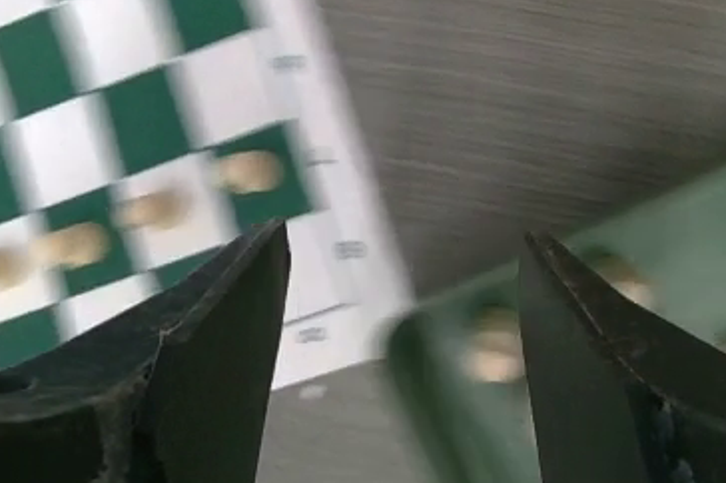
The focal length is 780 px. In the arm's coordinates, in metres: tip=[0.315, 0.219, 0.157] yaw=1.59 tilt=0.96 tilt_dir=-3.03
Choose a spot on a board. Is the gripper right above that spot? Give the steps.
Board: pixel (48, 34)
Spot straight below the gripper: (458, 238)
Error right in the picture ≈ -0.163 m
Error up in the picture ≈ 0.079 m
Picture right, in the arm's axes = (cos(yaw), sin(yaw)) = (cos(1.59), sin(1.59)) = (-0.019, 1.000)
Picture up, in the arm's axes = (-sin(yaw), cos(yaw)) = (-1.000, -0.019)
Move = error right × picture right + error up × picture up = -0.163 × (-0.019, 1.000) + 0.079 × (-1.000, -0.019) = (-0.076, -0.165) m
Goal = tip + move = (0.315, 0.219) + (-0.076, -0.165) = (0.239, 0.054) m
Distance to move = √((-0.076)² + (-0.165)²) = 0.182 m
Lined up (within 0.02 m)? 0.182 ≥ 0.02, so no
